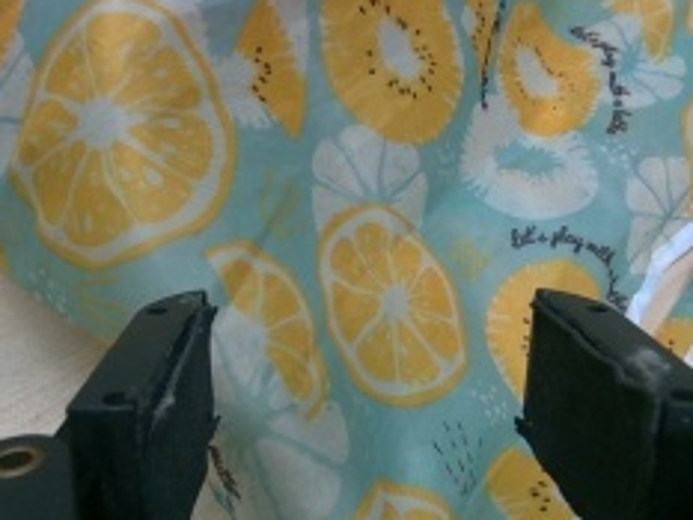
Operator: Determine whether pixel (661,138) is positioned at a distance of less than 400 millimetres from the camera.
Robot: yes
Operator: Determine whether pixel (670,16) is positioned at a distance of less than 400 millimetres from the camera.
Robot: yes
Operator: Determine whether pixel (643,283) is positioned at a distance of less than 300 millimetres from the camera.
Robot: yes
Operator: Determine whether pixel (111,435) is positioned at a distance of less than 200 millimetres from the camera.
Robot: yes
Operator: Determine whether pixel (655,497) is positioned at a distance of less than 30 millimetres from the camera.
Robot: no
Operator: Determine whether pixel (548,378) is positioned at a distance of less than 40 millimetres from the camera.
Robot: no
